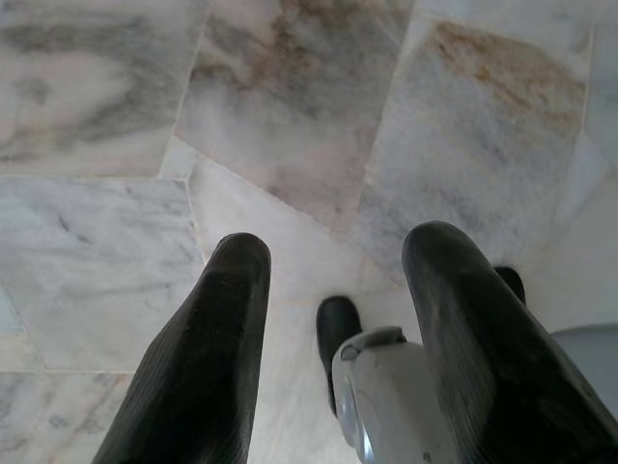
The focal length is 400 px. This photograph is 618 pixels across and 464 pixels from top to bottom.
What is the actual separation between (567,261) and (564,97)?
26.6 cm

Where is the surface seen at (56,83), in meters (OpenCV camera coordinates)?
(-0.420, -0.242, 0.635)

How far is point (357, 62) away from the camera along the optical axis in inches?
24.57

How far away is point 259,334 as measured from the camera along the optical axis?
0.076 metres

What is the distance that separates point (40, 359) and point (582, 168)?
0.943 m

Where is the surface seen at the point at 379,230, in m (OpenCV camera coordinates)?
(0.107, -0.002, 0.626)

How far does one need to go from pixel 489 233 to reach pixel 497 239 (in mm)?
17

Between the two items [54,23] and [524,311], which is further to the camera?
[54,23]

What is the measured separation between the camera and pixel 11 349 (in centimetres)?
64.4

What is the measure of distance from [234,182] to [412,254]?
0.556 m

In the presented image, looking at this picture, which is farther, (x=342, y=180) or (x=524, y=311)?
(x=342, y=180)

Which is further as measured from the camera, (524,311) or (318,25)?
(318,25)

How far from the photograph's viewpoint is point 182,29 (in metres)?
0.627

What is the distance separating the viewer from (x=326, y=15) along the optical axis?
62.4 centimetres

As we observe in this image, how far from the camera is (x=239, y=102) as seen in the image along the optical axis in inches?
24.66

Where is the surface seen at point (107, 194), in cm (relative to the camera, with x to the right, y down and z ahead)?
(-33.5, -6.0, 63.5)

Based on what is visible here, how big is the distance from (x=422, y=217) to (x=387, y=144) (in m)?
0.128

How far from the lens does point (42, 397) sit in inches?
25.35

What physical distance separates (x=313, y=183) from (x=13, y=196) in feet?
1.627

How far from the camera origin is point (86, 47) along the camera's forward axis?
632 millimetres

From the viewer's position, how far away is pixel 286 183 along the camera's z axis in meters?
0.626
